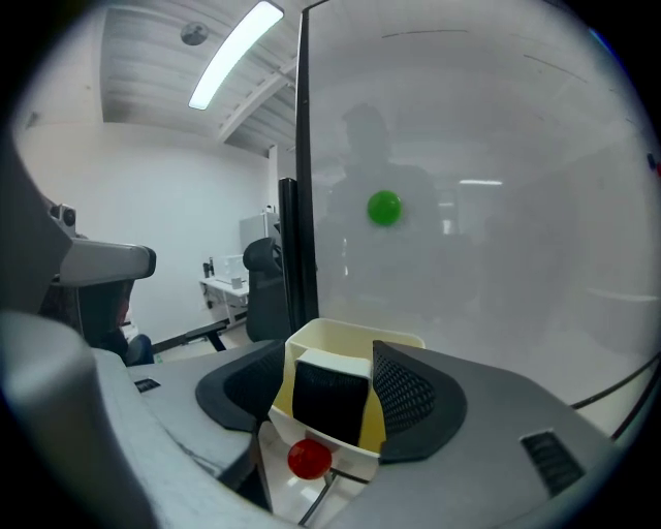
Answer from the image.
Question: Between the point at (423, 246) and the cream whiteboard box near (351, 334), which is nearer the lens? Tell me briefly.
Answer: The point at (423, 246) is closer to the camera.

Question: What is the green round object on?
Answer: It is on the large white board.

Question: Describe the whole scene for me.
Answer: A wide-angle camera looks past the grey and black parts of a gripper toward a large glossy white board with a green round object on it. A cream container and a red ball-shaped object are near the gripper. To the left is a white room with an office chair, a desk and a bright ceiling light.

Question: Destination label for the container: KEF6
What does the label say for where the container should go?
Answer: KEF6

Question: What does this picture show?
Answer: It shows a gripper's view of a cream container in front of a large white board, with an office area off to the left.

